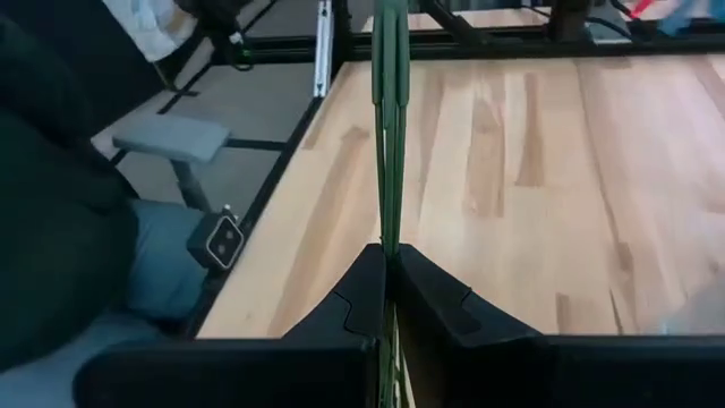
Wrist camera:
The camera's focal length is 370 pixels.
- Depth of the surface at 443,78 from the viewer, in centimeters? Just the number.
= 58
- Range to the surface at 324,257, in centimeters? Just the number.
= 39
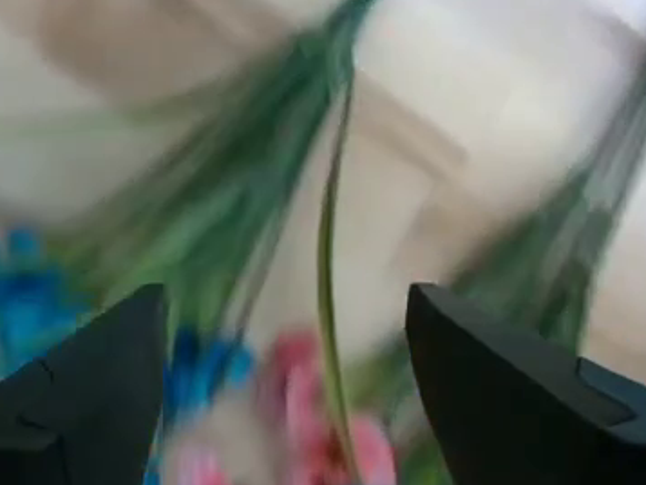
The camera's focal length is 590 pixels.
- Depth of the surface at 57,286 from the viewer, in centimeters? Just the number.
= 18
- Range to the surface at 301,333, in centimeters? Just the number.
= 21
